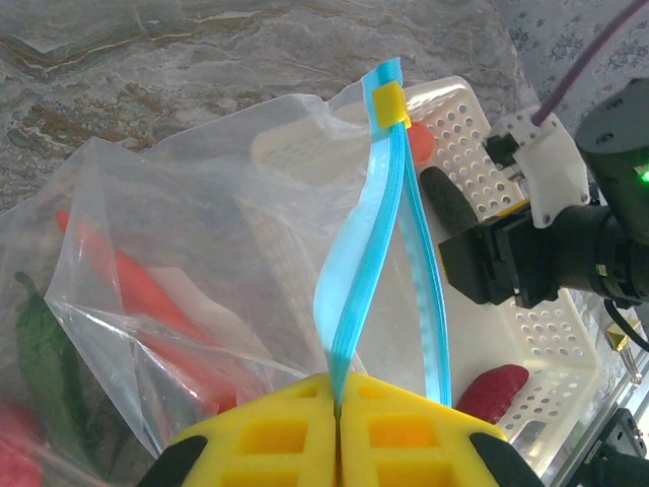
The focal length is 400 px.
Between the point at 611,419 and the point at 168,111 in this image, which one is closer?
the point at 168,111

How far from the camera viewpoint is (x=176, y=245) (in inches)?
12.03

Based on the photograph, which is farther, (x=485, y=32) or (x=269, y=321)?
(x=485, y=32)

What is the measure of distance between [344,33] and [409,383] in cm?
37.5

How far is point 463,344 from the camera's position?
0.43 meters

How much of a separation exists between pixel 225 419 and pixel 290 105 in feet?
1.16

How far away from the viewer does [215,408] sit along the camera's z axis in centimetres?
28.0

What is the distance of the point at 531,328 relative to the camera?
1.449 ft

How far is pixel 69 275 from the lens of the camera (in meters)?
0.26

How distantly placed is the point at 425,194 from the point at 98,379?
0.34 m

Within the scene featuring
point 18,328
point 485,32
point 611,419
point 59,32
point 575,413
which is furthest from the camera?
point 485,32

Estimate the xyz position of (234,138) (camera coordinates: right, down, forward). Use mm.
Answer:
(-83, -92, 347)

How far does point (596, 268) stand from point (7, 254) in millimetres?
366

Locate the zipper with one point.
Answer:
(355,264)

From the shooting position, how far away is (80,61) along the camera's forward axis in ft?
0.98

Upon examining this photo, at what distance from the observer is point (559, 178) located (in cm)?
26.1

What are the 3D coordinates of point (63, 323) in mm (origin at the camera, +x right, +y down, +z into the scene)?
(-169, 50, 251)

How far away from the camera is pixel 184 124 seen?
328 millimetres
